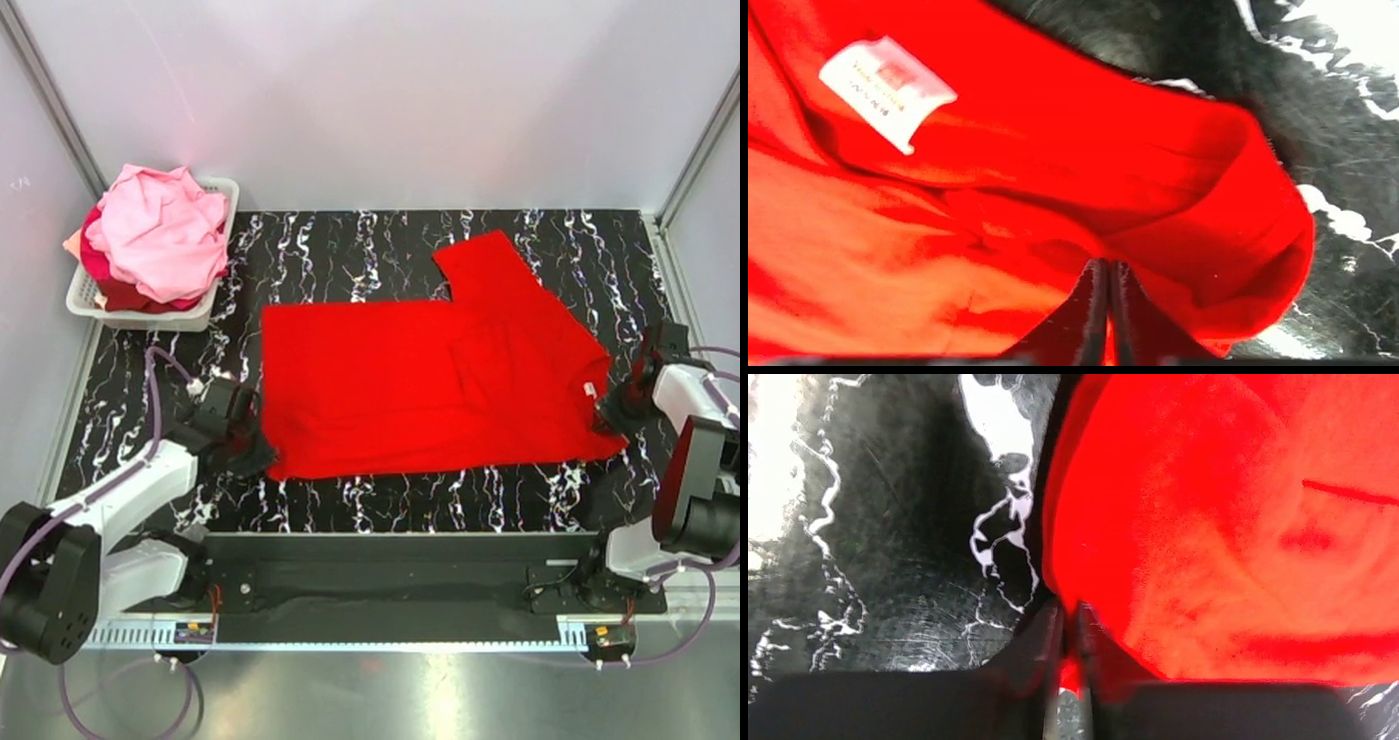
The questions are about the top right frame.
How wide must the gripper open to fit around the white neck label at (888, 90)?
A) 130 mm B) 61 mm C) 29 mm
C)
